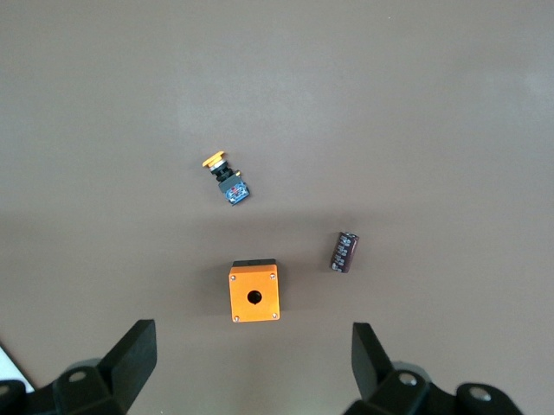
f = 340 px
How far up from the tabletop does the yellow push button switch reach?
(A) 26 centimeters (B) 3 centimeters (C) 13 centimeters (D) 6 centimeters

D

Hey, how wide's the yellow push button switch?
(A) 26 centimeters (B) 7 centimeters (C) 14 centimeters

B

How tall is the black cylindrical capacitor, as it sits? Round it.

3 centimeters

